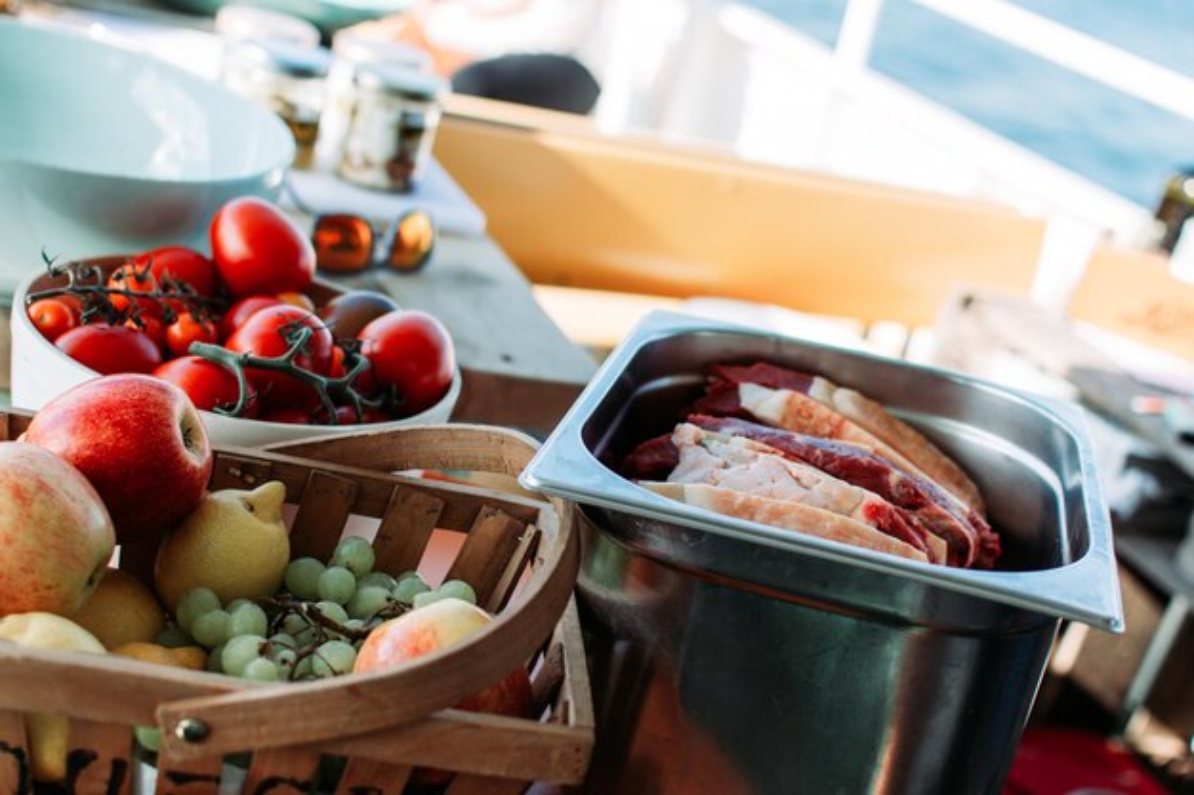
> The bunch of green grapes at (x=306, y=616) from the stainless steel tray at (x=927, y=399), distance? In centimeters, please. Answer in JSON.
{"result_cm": 45.4}
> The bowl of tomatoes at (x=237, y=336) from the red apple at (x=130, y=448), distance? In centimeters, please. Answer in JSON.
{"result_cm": 18.6}
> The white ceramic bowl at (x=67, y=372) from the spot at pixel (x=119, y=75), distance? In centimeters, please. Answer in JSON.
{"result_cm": 43.9}
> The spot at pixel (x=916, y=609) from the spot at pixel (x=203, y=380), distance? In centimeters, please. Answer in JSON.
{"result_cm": 39.3}
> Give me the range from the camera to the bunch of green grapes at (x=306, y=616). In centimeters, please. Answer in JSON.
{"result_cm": 86.5}
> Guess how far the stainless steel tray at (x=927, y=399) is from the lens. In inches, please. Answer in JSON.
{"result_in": 45.5}
